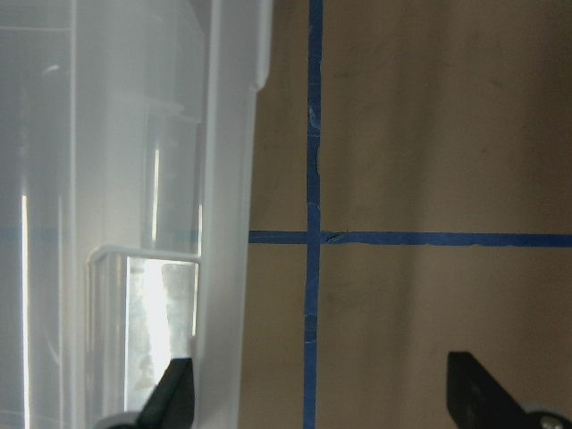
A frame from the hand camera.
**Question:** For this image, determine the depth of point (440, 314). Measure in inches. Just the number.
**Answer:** 12.7

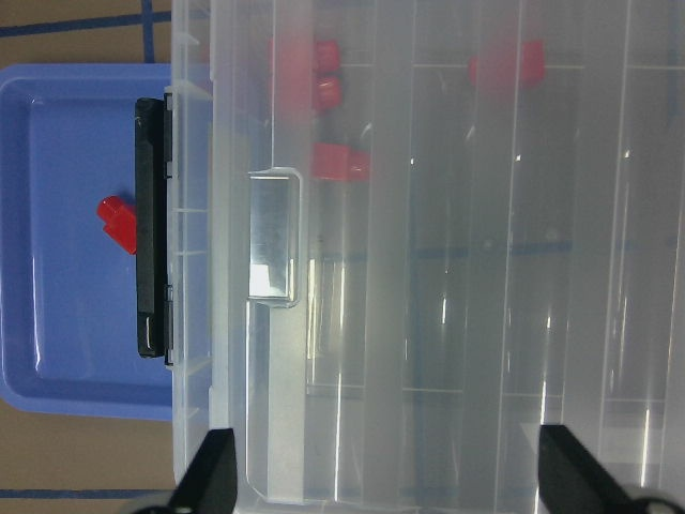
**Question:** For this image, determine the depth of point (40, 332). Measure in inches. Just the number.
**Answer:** 19.5

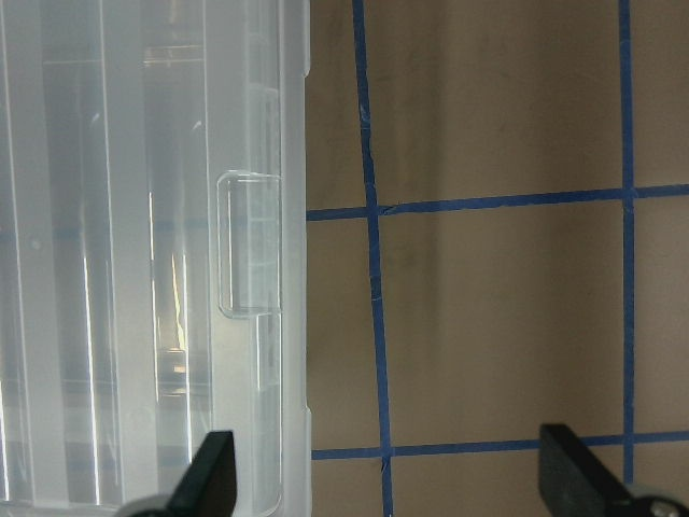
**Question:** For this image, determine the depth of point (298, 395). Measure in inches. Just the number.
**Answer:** 12.4

